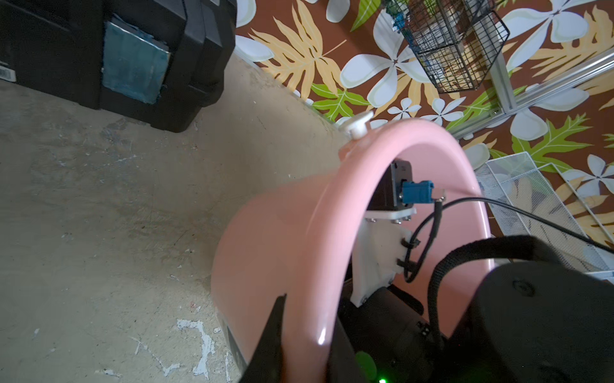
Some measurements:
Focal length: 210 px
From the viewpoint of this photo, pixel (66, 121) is 0.242 m away.
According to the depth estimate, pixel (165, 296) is 0.250 m from the camera.
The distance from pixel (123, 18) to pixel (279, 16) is 0.359 m.
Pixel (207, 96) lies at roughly 0.250 m from the camera.
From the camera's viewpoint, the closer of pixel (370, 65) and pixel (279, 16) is pixel (279, 16).
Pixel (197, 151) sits 0.336 m from the camera.
